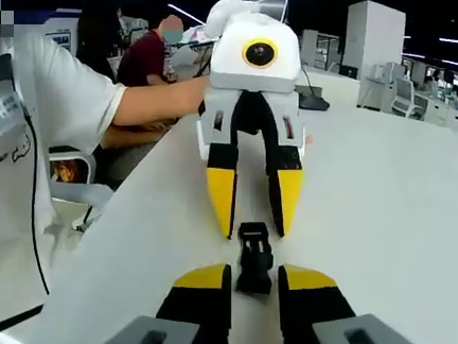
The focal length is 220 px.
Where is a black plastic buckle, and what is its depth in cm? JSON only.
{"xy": [253, 281], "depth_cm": 11.9}
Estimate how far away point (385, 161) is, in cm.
31.0
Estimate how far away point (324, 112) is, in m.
0.525
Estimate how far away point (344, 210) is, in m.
0.197
